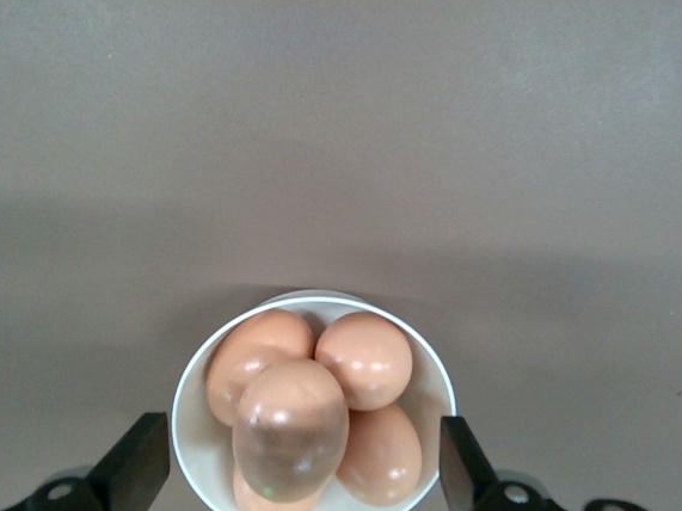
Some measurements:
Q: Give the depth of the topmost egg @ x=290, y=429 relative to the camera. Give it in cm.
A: About 16.2 centimeters.
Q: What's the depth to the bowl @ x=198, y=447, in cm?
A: The camera is 20.6 centimeters from the bowl @ x=198, y=447.
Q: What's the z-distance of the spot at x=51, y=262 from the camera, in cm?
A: That's 21.6 centimeters.
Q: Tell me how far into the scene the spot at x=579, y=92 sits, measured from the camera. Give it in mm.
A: 213 millimeters or so.
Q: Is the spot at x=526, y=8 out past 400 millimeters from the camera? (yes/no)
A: No.
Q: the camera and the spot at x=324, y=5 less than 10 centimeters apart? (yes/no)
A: No.
